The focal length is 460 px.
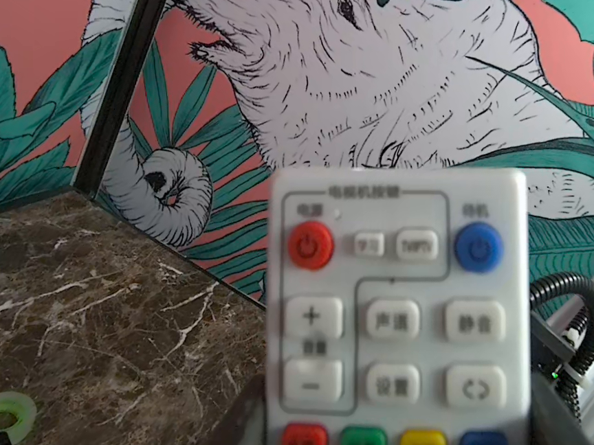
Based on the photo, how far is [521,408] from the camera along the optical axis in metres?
0.083

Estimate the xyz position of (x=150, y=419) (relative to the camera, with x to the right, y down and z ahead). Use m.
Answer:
(-0.153, 0.197, 0.606)

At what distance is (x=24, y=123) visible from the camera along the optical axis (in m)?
0.785

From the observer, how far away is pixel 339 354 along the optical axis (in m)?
0.089

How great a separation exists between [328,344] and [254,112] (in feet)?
2.502

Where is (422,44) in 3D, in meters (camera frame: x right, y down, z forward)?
(0.194, -0.260, 0.676)

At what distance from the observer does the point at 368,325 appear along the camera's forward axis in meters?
0.087

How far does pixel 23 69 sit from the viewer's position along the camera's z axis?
0.726 m

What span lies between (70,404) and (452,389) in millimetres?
584

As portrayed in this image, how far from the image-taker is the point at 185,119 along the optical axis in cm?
87.4

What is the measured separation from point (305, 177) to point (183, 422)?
22.92 inches

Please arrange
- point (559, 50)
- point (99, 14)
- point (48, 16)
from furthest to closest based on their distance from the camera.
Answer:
point (99, 14), point (48, 16), point (559, 50)

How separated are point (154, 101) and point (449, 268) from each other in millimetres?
878

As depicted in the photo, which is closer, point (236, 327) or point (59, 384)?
point (59, 384)

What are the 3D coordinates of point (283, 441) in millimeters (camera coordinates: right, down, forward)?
(-1, 35, 91)

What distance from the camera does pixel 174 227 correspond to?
0.943 metres

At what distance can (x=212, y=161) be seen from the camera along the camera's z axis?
87.7 cm

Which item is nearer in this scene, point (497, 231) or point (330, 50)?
point (497, 231)

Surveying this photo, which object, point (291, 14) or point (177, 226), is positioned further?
point (177, 226)

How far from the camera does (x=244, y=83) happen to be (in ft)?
2.666

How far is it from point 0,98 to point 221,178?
0.326 meters

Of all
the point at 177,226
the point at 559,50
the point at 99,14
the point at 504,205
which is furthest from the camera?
the point at 177,226
